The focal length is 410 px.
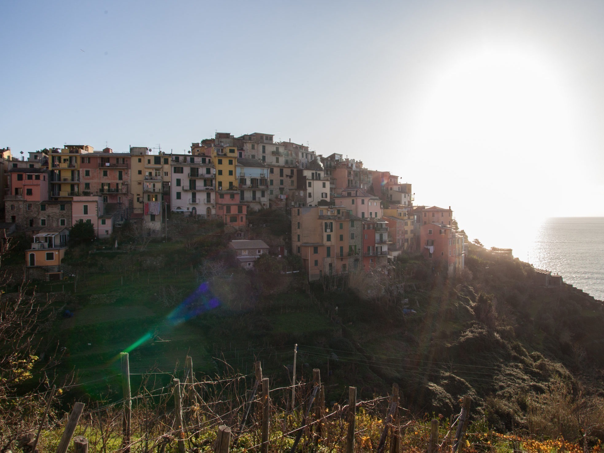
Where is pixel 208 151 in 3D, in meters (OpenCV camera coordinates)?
(-10.30, -8.35, 46.78)

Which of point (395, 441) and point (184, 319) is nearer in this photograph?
point (395, 441)

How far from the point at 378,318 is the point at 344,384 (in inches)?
354

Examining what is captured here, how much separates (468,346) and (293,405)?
2607 centimetres

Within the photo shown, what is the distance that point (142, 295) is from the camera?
96.6ft

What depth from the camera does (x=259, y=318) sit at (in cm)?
2920

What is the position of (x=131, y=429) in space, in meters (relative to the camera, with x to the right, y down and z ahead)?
(-3.26, 3.89, 8.12)

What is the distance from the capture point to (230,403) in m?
9.37

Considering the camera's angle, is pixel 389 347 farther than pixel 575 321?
No

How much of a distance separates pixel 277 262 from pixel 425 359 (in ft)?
45.5

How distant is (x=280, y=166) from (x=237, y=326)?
28.2 metres

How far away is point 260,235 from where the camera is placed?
40087mm

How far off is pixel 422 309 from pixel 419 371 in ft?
28.8

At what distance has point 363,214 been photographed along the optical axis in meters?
45.2

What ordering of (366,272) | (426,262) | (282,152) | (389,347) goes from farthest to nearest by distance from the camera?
(282,152) → (426,262) → (366,272) → (389,347)

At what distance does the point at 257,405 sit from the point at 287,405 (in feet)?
2.26

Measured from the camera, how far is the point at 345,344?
2824 centimetres

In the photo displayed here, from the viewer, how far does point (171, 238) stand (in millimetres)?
38318

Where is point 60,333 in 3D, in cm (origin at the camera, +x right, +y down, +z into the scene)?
(-1387, 617, 2471)

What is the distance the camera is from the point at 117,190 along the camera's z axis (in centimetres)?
4326

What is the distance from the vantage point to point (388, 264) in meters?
40.8

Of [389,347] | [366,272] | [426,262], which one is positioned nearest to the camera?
[389,347]
